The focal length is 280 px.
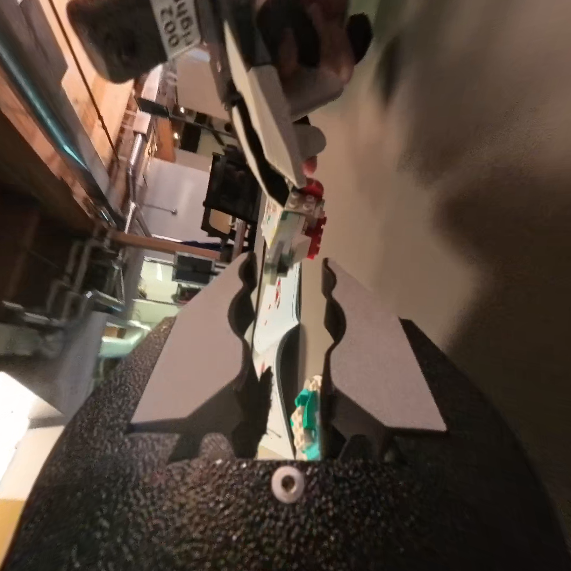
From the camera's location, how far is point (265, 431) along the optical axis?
0.972 ft

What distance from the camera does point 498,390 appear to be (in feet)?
0.287

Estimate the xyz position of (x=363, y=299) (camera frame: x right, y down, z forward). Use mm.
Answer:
(29, 5, 103)

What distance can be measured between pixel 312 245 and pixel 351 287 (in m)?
0.053

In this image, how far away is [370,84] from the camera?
22.3cm

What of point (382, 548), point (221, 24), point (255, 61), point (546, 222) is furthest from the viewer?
point (221, 24)

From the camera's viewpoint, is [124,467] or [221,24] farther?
[221,24]

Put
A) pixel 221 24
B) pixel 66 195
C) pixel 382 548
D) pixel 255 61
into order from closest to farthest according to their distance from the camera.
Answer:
pixel 382 548, pixel 255 61, pixel 221 24, pixel 66 195

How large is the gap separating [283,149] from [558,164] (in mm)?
113

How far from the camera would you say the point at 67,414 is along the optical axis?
13.551ft

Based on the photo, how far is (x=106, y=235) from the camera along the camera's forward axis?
4.946 meters

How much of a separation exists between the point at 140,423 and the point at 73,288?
17.828ft

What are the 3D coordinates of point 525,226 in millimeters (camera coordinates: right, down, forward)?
(76, -19, 89)

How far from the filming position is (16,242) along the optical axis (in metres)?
3.375

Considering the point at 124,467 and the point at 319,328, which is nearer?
the point at 124,467

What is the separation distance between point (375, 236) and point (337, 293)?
0.085m

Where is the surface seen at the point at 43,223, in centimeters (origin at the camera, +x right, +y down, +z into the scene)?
(-356.4, -91.3, 418.5)

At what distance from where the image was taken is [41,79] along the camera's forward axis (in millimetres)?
2542

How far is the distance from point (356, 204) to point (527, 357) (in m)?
0.150

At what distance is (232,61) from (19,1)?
11.457ft

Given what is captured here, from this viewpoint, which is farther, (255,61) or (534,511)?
(255,61)

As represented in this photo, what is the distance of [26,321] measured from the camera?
3325 millimetres

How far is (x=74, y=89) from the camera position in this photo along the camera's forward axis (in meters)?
3.796
